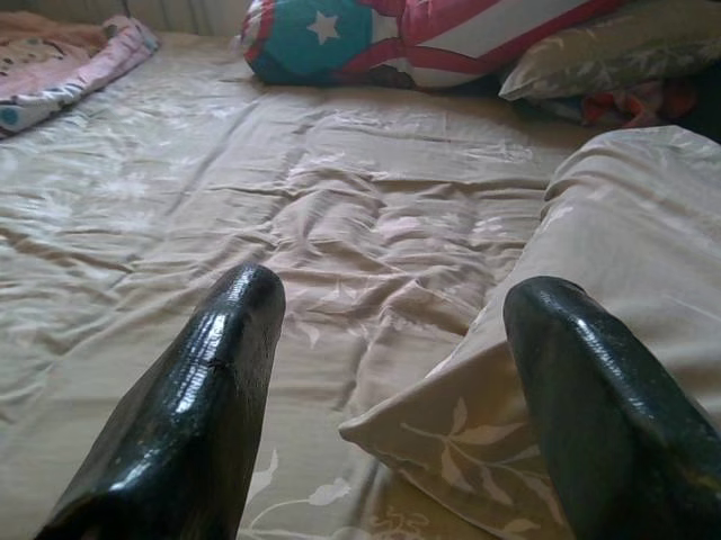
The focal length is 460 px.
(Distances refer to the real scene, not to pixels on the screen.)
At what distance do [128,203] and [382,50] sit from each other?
65.1 centimetres

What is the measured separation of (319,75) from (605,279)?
2.826ft

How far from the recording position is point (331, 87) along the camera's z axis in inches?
42.10

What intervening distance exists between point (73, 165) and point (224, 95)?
0.379 m

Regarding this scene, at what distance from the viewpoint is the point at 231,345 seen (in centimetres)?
7.0

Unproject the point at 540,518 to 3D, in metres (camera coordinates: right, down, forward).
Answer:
(0.117, 0.167, 0.307)

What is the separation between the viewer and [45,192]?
0.673 m

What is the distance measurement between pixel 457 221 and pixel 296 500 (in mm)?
451

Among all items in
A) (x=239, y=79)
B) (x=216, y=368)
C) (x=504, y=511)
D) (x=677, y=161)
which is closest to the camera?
(x=216, y=368)

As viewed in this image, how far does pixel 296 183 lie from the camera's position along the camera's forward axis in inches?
28.62

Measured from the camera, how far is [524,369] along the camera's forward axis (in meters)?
0.098

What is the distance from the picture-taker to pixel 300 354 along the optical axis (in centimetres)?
44.6

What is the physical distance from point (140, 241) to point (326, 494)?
1.364 ft

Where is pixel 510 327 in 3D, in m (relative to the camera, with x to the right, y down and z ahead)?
(0.033, 0.013, 0.105)

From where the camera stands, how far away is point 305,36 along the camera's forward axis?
1008 mm

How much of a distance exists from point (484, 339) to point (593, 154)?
0.421 meters

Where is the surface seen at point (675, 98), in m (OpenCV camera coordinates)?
(0.616, -0.340, 0.910)

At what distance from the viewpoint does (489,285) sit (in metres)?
0.554

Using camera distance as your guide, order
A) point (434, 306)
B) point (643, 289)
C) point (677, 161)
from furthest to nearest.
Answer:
point (677, 161)
point (434, 306)
point (643, 289)

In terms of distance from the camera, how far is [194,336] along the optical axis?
7.0 centimetres

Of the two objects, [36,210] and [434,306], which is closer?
[434,306]

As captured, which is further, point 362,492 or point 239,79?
point 239,79

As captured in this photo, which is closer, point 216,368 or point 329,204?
point 216,368
